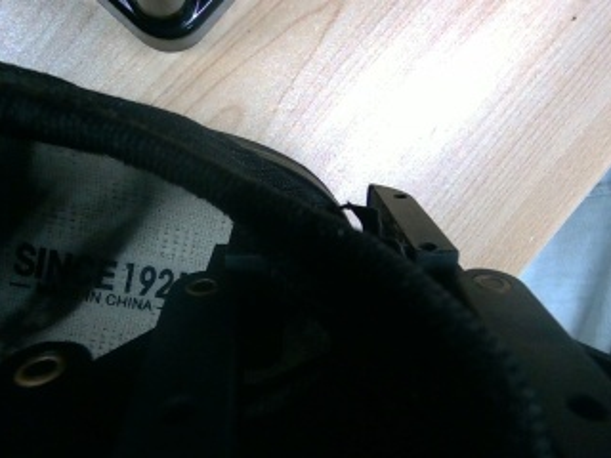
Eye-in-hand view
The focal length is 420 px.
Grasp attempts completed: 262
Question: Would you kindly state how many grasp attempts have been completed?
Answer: 262 grasp attempts

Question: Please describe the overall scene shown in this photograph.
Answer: A black fabric item with a curved edge and a grey woven lining printed with dark lettering is seen very close to the camera, resting over a pale wood-grain surface. Black mechanical gripper parts with round holes extend in from the lower part of the view. Part of a glossy black object is visible near the top left, and pale blue-grey material appears at the right edge.

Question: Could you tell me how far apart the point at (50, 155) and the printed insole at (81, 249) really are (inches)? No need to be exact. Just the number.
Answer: 1

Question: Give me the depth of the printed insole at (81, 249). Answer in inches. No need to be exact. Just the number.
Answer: 4

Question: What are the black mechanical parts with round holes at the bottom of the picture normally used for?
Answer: Gripping and holding objects

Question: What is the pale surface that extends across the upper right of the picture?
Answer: A wooden tabletop

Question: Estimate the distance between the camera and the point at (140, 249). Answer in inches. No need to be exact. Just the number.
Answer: 5

